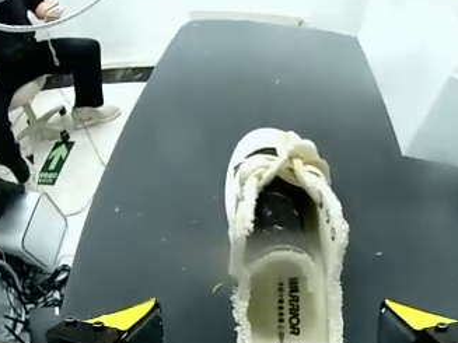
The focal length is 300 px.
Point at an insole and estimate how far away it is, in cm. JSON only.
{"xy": [289, 322], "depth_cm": 22.1}
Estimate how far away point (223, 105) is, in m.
0.39
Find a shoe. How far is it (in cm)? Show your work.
Location: (289, 228)
Opposite edges: (230, 270), (341, 262)
Apparent span = √((341 − 230)² + (270 − 262)²) = 111 px
True span ≈ 7.2 cm
Distance from the camera = focal length × true span ÷ apparent span = 300 × 7.2 ÷ 111 = 19.5 cm
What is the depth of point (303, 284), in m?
0.23
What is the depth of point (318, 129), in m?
0.39
